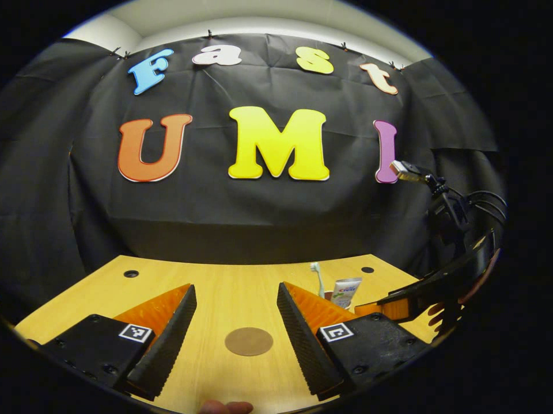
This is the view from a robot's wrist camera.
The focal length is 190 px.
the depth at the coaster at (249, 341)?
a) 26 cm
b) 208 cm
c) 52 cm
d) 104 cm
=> a
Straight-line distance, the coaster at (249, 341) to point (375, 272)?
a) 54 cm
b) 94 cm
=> a
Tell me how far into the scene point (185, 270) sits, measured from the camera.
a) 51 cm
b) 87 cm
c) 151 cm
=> a
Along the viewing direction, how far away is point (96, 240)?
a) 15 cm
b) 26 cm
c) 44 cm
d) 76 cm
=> c
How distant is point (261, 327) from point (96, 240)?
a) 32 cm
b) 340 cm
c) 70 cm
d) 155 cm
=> c
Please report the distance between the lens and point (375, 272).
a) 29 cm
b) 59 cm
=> b
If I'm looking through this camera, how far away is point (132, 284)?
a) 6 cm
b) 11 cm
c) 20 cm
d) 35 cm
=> d
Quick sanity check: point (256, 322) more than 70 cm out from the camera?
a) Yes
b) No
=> b
